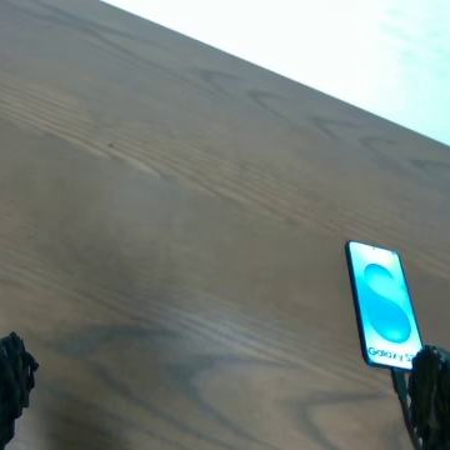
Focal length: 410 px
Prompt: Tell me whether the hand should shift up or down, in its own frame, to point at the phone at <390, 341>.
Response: down

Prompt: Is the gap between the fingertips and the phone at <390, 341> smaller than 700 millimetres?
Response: yes

